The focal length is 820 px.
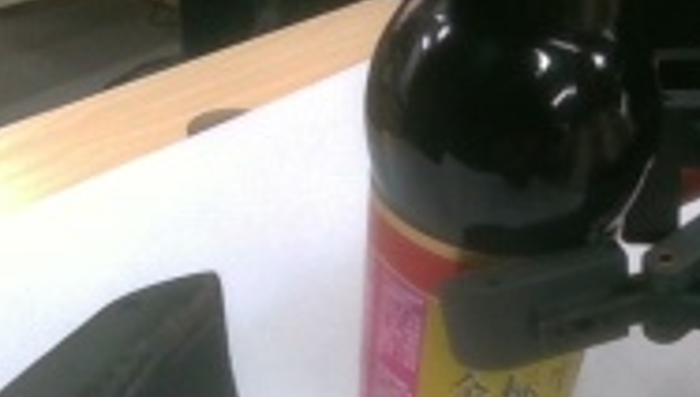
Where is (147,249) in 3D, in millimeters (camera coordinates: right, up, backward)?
(-87, -23, -378)

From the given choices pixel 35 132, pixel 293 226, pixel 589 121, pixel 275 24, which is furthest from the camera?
pixel 275 24

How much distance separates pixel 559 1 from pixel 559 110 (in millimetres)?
20

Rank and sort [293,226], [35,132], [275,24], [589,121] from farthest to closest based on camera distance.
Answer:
[275,24] > [35,132] > [293,226] > [589,121]

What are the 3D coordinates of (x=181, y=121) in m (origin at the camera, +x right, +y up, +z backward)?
(-0.097, 0.045, -0.513)

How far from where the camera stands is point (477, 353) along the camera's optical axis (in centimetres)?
16.6

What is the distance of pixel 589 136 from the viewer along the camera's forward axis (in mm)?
154

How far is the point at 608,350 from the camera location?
331 millimetres

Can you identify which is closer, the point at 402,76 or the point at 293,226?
the point at 402,76

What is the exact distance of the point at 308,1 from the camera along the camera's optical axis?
151.6cm

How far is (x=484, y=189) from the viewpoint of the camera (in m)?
0.16

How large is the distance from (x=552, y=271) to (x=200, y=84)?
16.75 inches

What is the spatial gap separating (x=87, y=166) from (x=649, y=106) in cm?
36.6

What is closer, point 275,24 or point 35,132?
point 35,132

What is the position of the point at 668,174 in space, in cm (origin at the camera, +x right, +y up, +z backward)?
(8.7, 0.7, -21.3)

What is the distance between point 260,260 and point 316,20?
12.56 inches

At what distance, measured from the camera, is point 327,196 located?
0.42m

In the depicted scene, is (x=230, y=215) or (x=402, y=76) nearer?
(x=402, y=76)

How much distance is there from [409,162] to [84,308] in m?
0.22

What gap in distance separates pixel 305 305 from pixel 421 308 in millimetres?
171

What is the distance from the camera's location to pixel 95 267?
36.6 cm

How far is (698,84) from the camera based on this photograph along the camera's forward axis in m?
0.21

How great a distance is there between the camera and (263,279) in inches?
14.34
